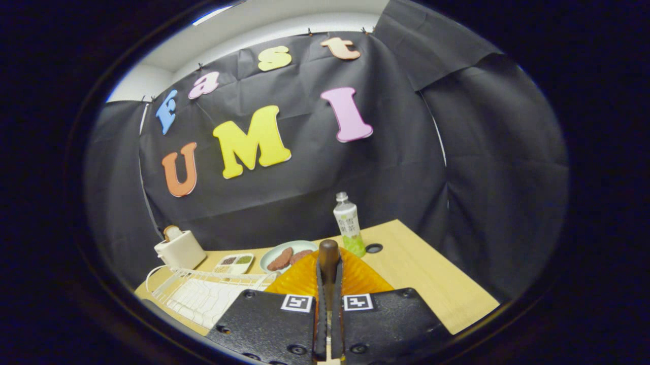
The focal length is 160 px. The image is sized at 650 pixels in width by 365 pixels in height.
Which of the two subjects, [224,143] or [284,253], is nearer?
[284,253]

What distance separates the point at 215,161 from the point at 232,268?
0.56 m

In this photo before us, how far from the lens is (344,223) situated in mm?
397

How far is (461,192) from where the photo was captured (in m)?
0.58

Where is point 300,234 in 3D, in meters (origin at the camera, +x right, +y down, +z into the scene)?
(-0.130, 0.252, 0.699)

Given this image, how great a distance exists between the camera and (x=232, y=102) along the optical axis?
0.60m

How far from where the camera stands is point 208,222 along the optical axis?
0.66 m

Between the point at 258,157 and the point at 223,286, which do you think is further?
the point at 258,157

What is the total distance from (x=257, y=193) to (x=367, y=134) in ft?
1.88

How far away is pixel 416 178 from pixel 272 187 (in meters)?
0.66

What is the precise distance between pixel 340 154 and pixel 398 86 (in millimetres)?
533

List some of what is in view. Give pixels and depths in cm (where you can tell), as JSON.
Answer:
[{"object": "pale green dish", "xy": [273, 252], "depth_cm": 52.4}, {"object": "white boxy holder", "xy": [181, 249]}, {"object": "plastic bottle", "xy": [349, 225], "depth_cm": 39.6}, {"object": "table", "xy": [431, 279], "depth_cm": 23.3}, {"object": "small white divided tray", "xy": [234, 262], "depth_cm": 46.9}]

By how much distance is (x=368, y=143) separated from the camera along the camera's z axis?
680 millimetres

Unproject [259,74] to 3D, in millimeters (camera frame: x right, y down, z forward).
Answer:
(-369, -675, 596)

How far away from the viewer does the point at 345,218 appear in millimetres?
392

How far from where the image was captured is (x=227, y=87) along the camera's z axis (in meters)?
0.57

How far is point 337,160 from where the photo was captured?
682 mm
